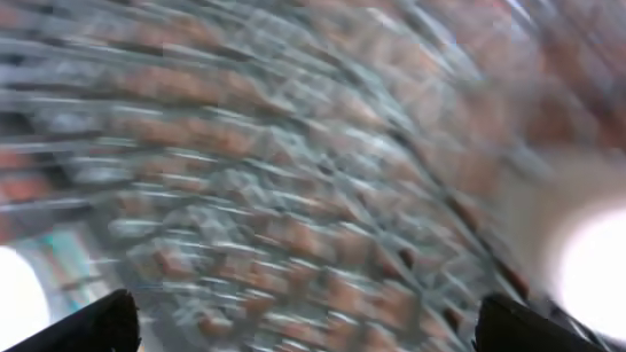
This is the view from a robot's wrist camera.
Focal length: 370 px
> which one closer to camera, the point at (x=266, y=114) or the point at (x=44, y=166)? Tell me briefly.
The point at (x=266, y=114) is closer to the camera.
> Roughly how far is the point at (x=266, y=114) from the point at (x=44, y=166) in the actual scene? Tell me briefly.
25.2 centimeters
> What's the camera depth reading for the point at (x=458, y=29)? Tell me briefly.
Approximately 24.5 centimeters.
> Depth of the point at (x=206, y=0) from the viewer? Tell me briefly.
Looks like 30.0 centimeters.
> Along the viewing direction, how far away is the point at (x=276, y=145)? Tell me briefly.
I'd estimate 30.1 centimeters.
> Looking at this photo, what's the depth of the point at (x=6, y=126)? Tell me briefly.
Around 36.4 centimeters.
